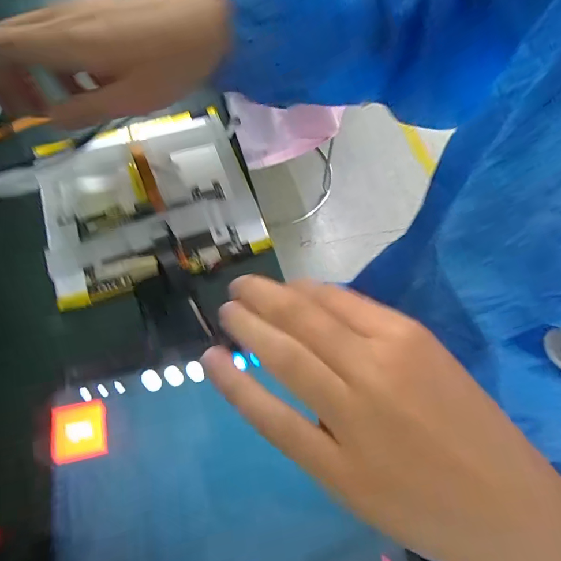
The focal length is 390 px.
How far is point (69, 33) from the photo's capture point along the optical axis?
193 mm

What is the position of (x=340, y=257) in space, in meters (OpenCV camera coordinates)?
(0.171, -0.066, 1.113)

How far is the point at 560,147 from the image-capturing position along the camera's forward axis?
0.604 feet

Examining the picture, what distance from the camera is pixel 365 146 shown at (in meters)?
1.14

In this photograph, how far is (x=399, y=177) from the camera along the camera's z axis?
116.9 centimetres

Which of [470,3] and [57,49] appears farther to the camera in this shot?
[470,3]

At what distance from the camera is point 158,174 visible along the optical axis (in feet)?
0.87

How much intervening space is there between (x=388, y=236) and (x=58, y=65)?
101.7 cm

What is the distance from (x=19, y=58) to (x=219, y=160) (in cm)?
11.8

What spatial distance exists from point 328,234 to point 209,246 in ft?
3.03

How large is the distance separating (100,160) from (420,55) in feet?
0.83

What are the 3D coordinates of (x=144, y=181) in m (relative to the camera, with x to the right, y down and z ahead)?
(-0.091, -0.066, 0.262)

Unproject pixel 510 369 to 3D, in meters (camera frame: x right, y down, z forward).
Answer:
(0.112, 0.043, 0.192)

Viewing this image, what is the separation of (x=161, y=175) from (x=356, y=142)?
96.9 centimetres

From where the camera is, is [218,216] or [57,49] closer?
[57,49]

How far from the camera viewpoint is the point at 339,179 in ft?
3.82

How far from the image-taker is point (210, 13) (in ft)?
0.68

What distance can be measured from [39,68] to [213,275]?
13.8 centimetres

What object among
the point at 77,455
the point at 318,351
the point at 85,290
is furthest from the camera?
the point at 85,290

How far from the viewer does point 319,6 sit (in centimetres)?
23.9

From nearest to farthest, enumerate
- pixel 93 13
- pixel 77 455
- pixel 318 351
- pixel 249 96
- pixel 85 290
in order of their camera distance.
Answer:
pixel 318 351, pixel 77 455, pixel 93 13, pixel 85 290, pixel 249 96

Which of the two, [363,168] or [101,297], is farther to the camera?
[363,168]

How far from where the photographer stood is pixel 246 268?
240mm
